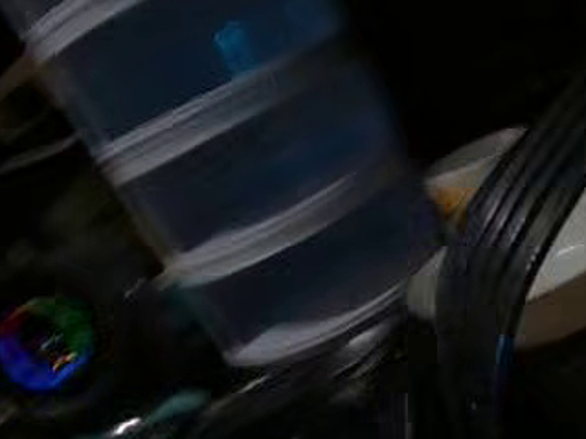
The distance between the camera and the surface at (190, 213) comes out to 606 mm.
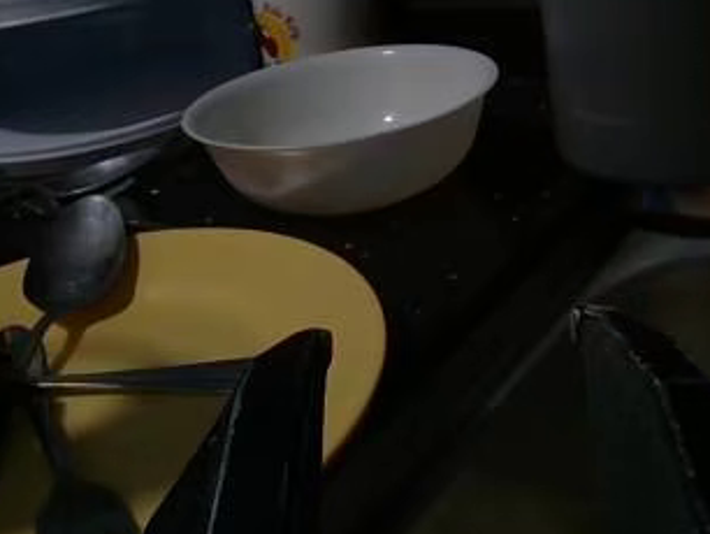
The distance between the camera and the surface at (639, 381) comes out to 91 mm.
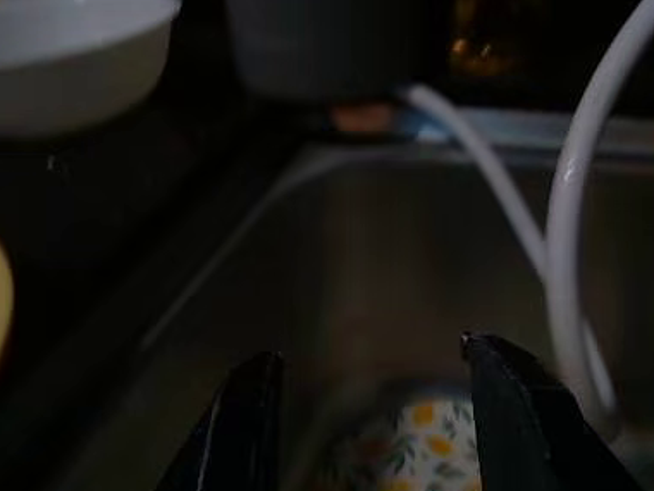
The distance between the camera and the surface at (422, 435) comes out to 405 mm.
